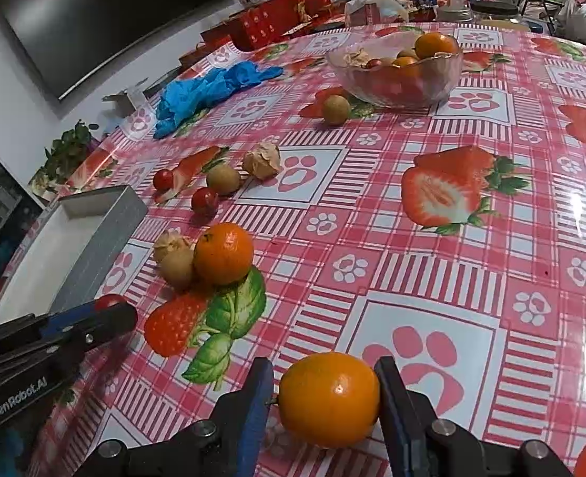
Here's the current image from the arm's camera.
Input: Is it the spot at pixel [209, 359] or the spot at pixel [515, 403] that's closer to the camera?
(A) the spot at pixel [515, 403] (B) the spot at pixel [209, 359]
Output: (A)
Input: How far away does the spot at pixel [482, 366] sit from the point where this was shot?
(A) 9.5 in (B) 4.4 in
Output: (B)
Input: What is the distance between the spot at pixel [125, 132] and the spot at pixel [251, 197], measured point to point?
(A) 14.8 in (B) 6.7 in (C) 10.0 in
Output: (A)
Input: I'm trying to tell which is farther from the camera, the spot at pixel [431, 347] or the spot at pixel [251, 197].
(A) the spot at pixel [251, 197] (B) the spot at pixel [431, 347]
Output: (A)
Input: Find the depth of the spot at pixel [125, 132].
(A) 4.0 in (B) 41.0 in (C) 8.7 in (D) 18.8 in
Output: (D)
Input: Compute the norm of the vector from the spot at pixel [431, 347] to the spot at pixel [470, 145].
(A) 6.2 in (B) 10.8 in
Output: (A)
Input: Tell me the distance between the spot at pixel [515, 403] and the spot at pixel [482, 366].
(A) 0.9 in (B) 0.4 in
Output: (A)
